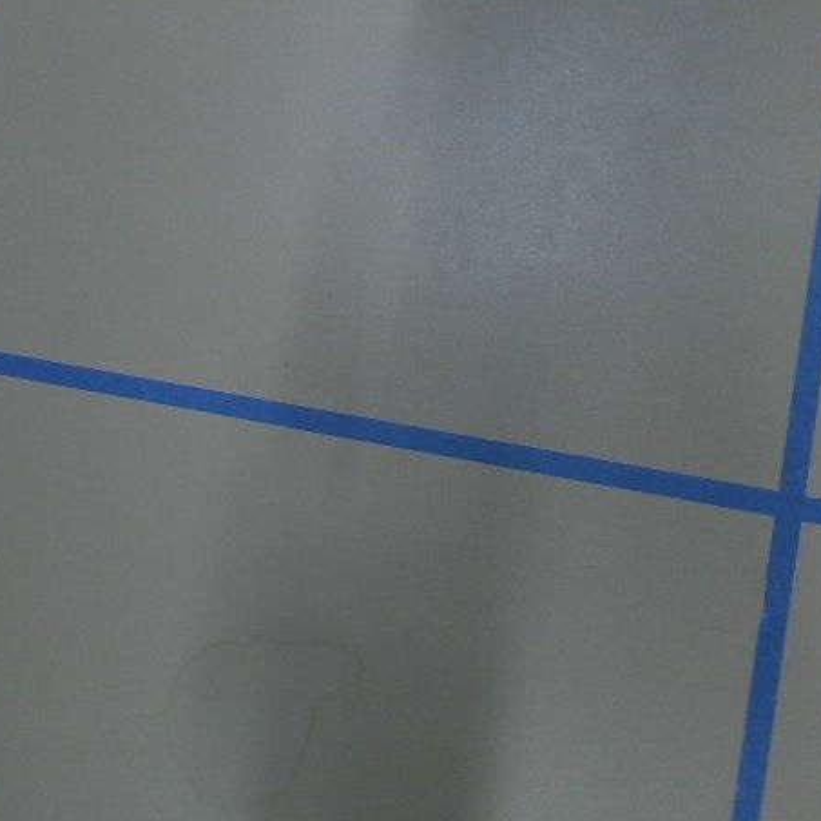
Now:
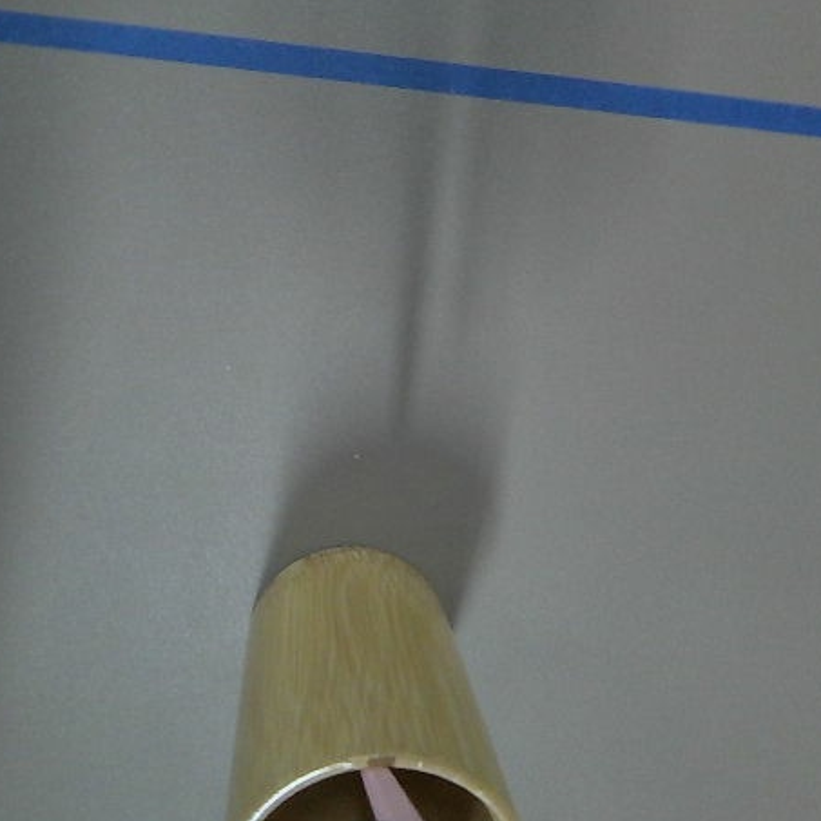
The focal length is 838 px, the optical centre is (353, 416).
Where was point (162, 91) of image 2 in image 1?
out of view
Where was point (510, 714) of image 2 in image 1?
out of view
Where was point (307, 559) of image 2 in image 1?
out of view
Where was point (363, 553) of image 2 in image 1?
out of view
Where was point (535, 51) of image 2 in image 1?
out of view
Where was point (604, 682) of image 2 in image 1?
out of view
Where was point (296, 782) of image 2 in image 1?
out of view
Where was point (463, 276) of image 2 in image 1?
out of view
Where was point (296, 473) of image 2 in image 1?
out of view
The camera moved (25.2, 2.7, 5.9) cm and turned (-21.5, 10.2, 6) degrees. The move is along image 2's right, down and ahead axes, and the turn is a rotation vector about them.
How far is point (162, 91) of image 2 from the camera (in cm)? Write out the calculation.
In image 1: out of view, so can't triangulate
Estimated depth ≈ 28.9 cm
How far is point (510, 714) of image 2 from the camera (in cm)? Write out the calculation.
In image 1: out of view, so can't triangulate
Estimated depth ≈ 35.3 cm
